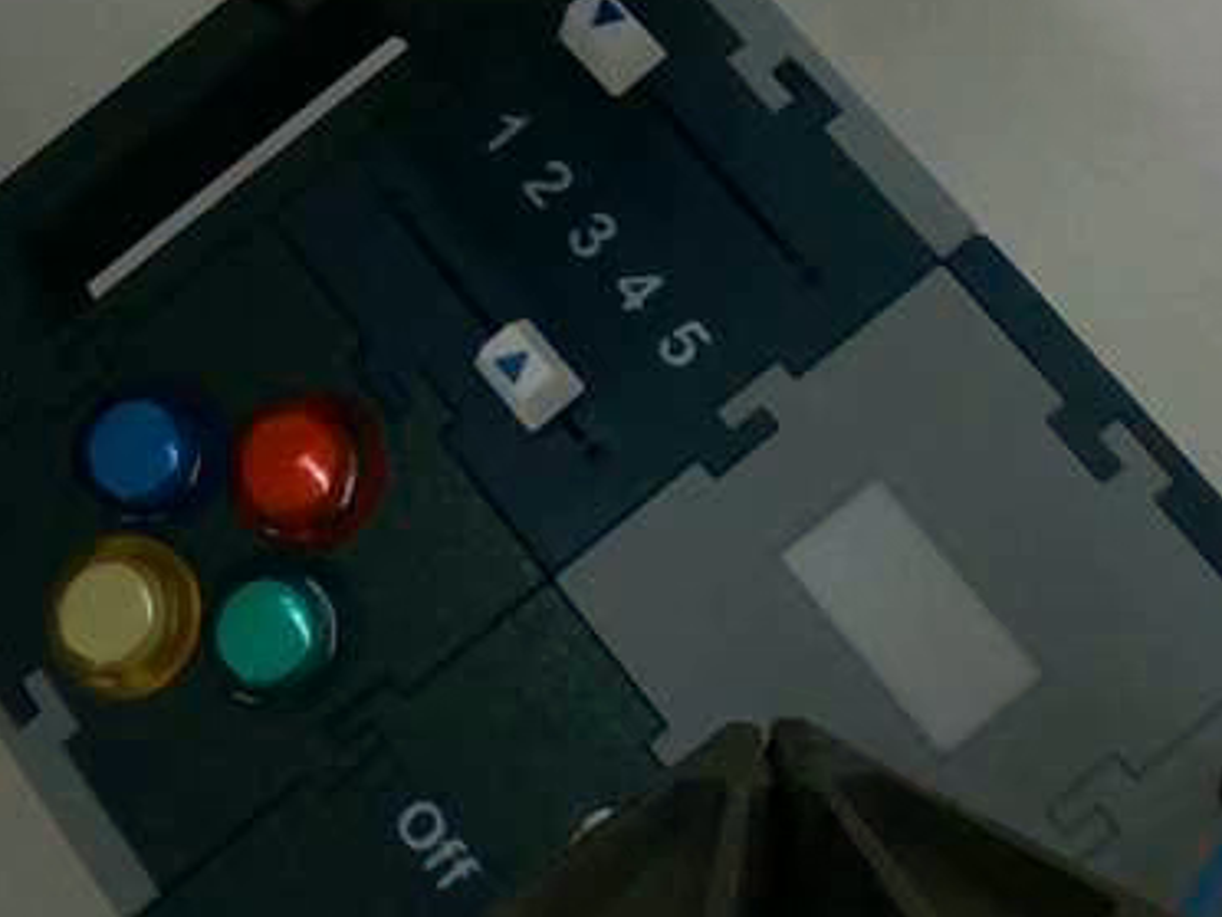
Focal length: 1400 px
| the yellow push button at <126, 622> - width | 2.8 centimeters |
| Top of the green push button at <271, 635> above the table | 9.5 centimeters |
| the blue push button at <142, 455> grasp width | 2.5 centimeters |
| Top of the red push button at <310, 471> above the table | 9.5 centimeters |
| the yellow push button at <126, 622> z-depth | 27.8 centimeters |
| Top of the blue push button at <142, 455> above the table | 9.3 centimeters |
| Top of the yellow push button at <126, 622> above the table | 9.4 centimeters |
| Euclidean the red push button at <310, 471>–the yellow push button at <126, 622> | 4.8 centimeters |
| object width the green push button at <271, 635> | 2.4 centimeters |
